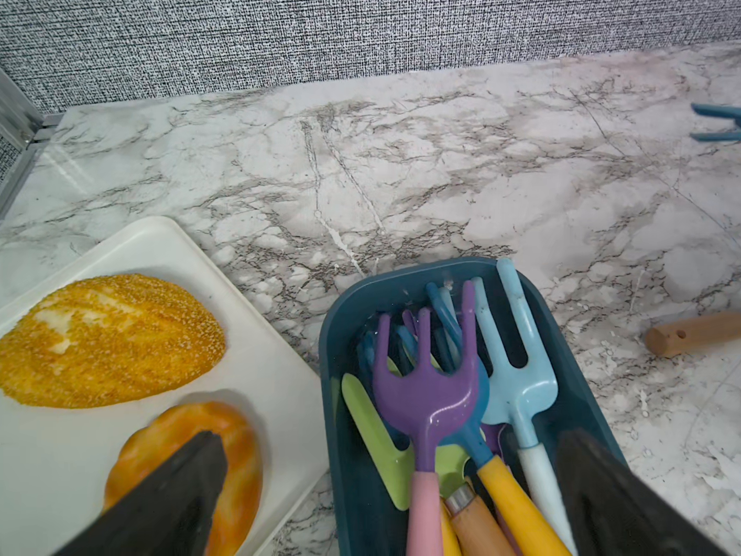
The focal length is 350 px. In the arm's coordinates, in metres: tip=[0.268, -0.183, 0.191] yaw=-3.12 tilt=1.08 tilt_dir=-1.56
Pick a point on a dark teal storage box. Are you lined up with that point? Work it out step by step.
Dark teal storage box: pixel (370, 522)
Where the gripper would land if lowered vertically: (380, 484)
Offset right in the picture ≈ -0.006 m
Offset up in the picture ≈ -0.019 m
Picture right, in the arm's axes = (cos(yaw), sin(yaw)) = (cos(-3.12), sin(-3.12)) = (-1.000, -0.022)
Picture up, in the arm's axes = (-sin(yaw), cos(yaw)) = (0.022, -1.000)
Move = offset right * picture right + offset up * picture up = -0.006 * (-1.000, -0.022) + (-0.019) * (0.022, -1.000) = (0.006, 0.019) m
Target = tip + move = (0.268, -0.183) + (0.006, 0.019) = (0.274, -0.164) m
Distance to move = sqrt(0.006^2 + 0.019^2) = 0.01992 m
Lined up (within 0.02 m)? 0.01992 < 0.02, so yes
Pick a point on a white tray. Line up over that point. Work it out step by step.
White tray: pixel (28, 460)
Where the gripper would land if lowered vertically: (380, 484)
Offset right in the picture ≈ -0.258 m
Offset up in the picture ≈ 0.016 m
Picture right, in the arm's axes = (cos(yaw), sin(yaw)) = (cos(-3.12), sin(-3.12)) = (-1.000, -0.022)
Picture up, in the arm's axes = (-sin(yaw), cos(yaw)) = (0.022, -1.000)
Move = offset right * picture right + offset up * picture up = -0.258 * (-1.000, -0.022) + 0.016 * (0.022, -1.000) = (0.258, -0.010) m
Target = tip + move = (0.268, -0.183) + (0.258, -0.010) = (0.526, -0.193) m
Distance to move = sqrt(0.258^2 + (-0.010)^2) = 0.258 m
Lined up to begin with (within 0.02 m)? 0.258 >= 0.02, so no
